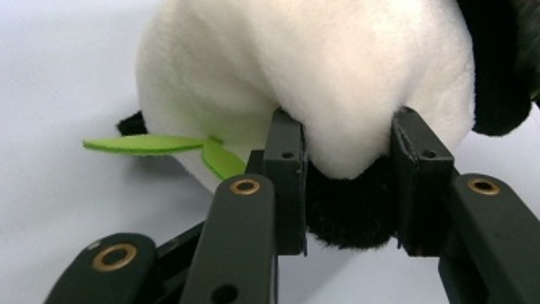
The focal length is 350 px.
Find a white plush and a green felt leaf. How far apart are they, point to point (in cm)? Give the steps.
White plush: at (312, 28), depth ≈ 10.3 cm
Green felt leaf: at (146, 147), depth ≈ 10.7 cm
Offset in the image plane ≈ 6.2 cm
Depth offset = 10.7 − 10.3 = 0.4 cm
Straight-line distance = √(offset in the image plane² + depth offset²) = √(6.2² + 0.4²) = 6.2 cm
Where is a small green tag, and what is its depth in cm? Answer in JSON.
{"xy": [225, 164], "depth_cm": 11.8}
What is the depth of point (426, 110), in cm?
12.6
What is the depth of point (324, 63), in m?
0.104
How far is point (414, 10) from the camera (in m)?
0.114
